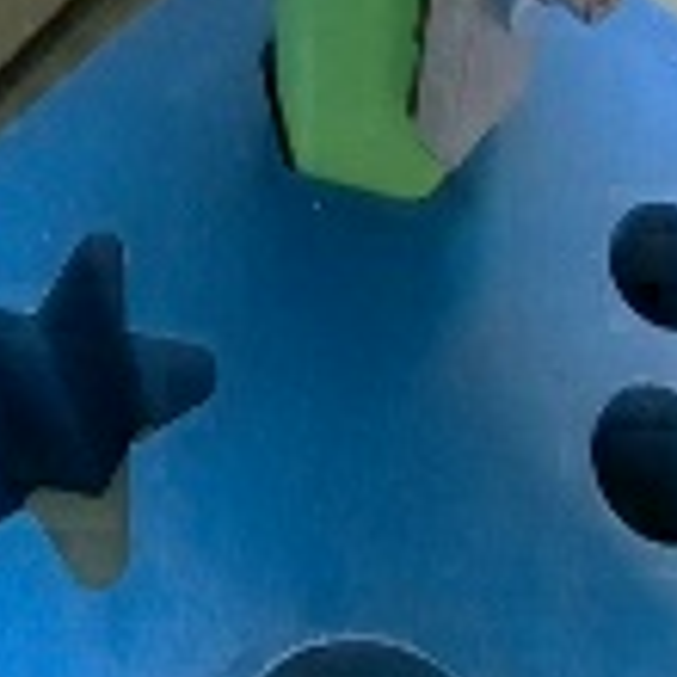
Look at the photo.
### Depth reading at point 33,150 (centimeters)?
Around 16.8 cm

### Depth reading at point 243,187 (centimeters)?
Around 16.3 cm

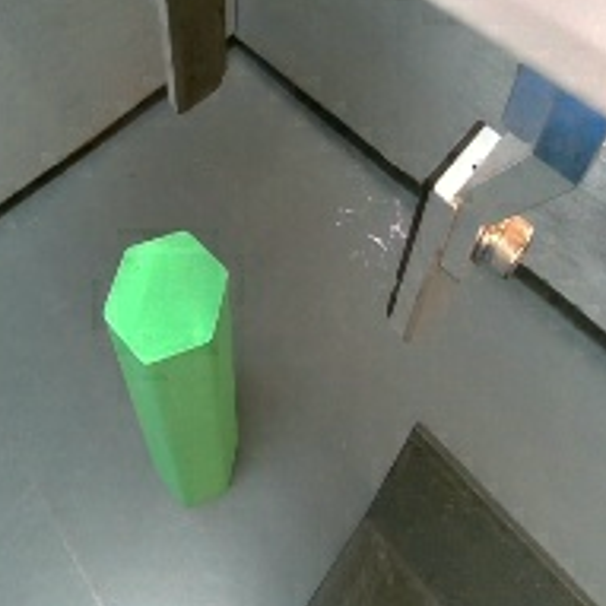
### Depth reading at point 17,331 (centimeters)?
Around 26.2 cm

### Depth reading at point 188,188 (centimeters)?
Around 31.8 cm

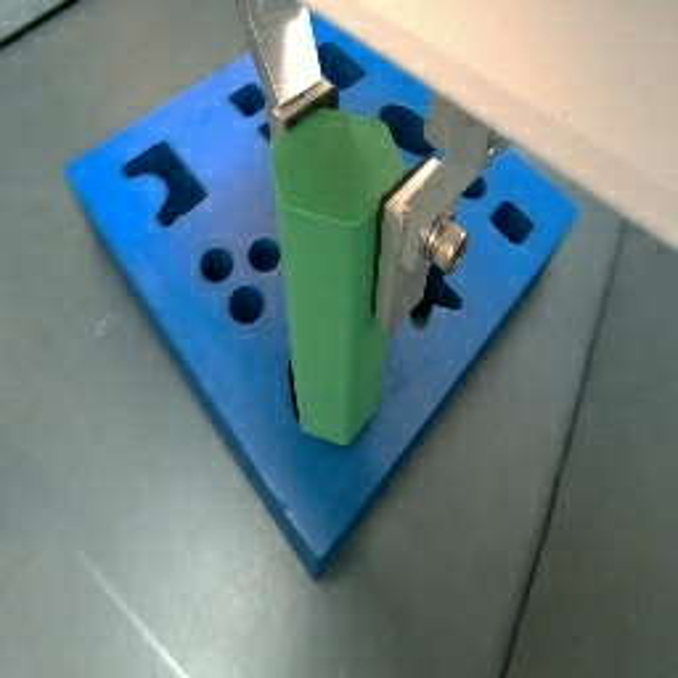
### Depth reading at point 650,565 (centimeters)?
Around 18.3 cm

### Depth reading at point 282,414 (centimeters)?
Around 19.4 cm

